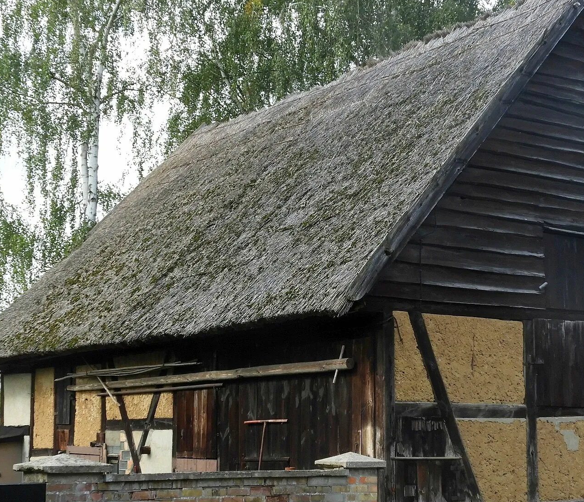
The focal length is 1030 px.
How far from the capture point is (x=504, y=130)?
9.70 metres

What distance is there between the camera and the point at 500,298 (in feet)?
30.8

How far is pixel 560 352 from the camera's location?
9.75 m

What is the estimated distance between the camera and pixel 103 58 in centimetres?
2005

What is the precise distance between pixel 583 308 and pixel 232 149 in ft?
22.6

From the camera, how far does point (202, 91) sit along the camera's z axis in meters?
21.8

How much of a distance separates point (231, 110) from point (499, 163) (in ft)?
43.3

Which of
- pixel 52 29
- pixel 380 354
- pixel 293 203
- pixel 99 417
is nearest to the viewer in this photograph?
pixel 380 354

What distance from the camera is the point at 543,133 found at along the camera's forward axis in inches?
393

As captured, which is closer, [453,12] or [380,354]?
[380,354]

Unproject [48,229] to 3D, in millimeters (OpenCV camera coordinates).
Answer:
(-4456, -395, 19272)

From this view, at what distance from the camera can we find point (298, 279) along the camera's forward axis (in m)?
8.89

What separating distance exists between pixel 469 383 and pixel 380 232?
1649mm

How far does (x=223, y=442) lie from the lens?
10563 mm

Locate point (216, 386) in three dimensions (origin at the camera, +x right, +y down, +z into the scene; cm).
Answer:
(-79, 141, 1075)

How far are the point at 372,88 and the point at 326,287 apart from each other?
516 cm

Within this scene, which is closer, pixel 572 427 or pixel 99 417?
pixel 572 427

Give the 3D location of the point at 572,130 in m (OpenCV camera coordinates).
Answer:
(2.80, -1.21, 10.22)

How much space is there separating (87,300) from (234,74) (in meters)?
9.87

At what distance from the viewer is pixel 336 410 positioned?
9.09 metres

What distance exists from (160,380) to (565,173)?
4.90m

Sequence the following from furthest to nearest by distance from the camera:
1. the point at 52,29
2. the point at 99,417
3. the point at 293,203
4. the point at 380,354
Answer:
1. the point at 52,29
2. the point at 99,417
3. the point at 293,203
4. the point at 380,354
